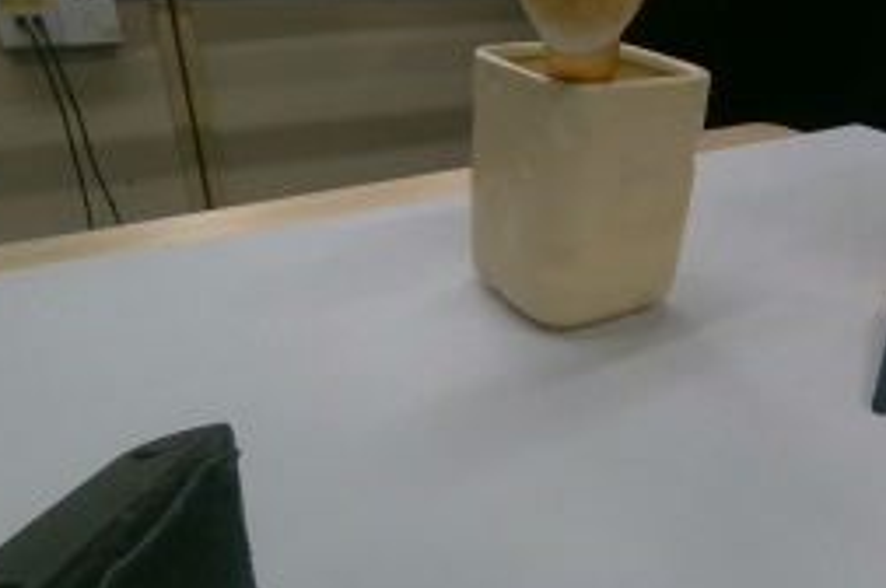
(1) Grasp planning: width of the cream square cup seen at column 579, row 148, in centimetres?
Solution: 9.6 cm
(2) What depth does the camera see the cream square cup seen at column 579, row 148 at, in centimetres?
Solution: 29.5 cm
